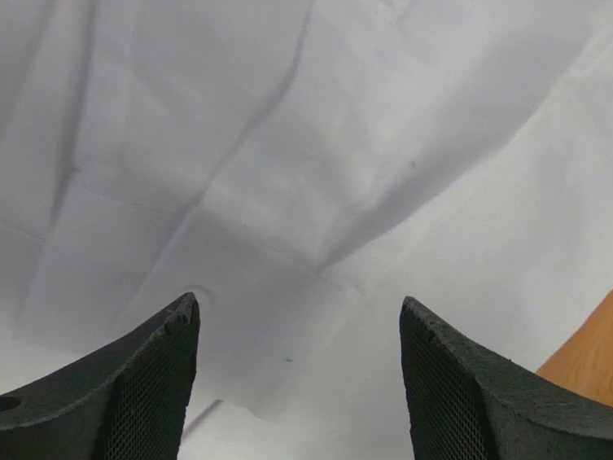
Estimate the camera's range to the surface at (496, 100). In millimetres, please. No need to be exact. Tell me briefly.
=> Around 190 millimeters.
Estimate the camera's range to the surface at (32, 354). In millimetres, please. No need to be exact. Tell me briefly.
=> Around 185 millimeters.
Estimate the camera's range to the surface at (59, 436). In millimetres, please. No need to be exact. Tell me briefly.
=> Around 62 millimeters.
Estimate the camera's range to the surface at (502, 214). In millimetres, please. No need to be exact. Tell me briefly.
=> Around 207 millimeters.
